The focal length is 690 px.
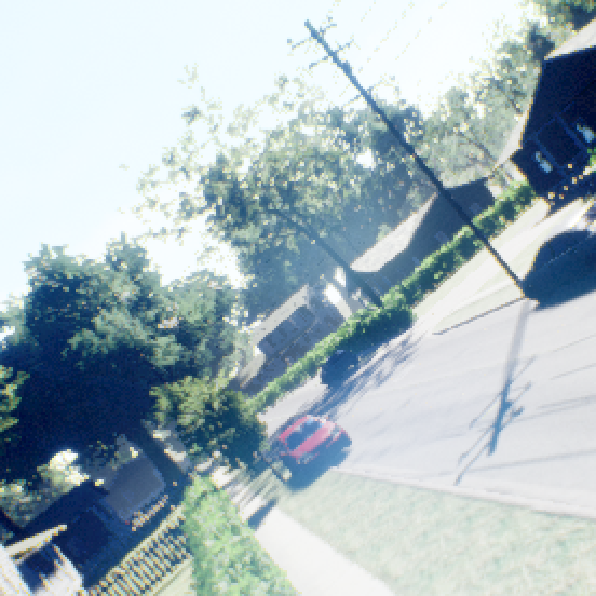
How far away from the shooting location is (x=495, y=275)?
35.5 meters

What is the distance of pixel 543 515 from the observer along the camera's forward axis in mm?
8404

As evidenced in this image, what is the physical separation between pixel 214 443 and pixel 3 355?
50.7m

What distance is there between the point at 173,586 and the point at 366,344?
3203 cm

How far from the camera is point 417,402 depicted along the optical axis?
21.2m

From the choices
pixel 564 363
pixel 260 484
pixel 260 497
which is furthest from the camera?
pixel 260 484

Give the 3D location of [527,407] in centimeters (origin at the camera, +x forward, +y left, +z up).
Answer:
(1292, -449, -214)

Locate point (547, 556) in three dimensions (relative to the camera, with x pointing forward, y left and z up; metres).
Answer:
(7.48, -2.85, -2.95)

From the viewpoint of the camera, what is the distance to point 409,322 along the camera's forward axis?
4600 cm

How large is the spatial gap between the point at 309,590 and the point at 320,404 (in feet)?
100.0

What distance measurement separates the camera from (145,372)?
66.8m

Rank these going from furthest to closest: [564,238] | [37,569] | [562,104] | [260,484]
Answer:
[37,569]
[562,104]
[260,484]
[564,238]

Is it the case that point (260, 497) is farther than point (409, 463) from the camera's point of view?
Yes

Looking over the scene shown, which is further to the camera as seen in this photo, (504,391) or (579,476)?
(504,391)

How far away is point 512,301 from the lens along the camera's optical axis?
24188mm

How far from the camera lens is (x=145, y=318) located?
266 ft

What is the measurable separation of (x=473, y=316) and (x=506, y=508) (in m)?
18.9

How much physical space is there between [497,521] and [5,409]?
54396 mm

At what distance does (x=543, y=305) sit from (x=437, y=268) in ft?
132

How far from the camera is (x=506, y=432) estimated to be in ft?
41.2

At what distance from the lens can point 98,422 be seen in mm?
66681

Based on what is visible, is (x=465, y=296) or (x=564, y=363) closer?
(x=564, y=363)

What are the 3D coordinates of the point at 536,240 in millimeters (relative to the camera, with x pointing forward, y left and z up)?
(35555, -12696, 2948)
